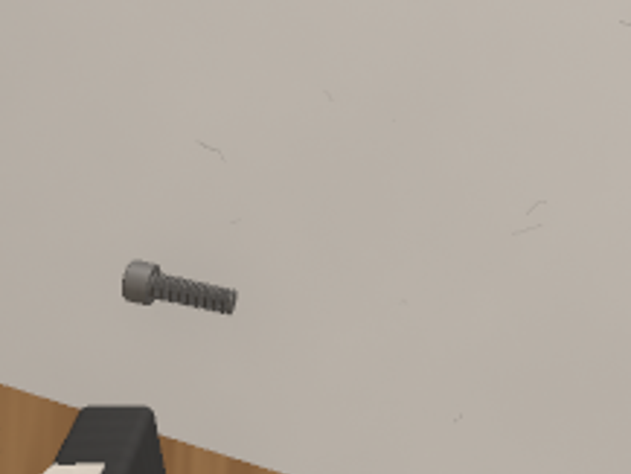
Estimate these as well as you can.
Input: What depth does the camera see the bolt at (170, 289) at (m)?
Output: 0.229
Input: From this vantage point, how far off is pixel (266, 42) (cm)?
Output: 23.8
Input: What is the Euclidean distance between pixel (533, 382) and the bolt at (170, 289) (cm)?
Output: 8.2
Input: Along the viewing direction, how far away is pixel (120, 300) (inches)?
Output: 9.3
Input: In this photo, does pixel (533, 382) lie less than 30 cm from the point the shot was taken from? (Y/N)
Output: Y
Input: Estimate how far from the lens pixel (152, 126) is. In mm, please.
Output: 240
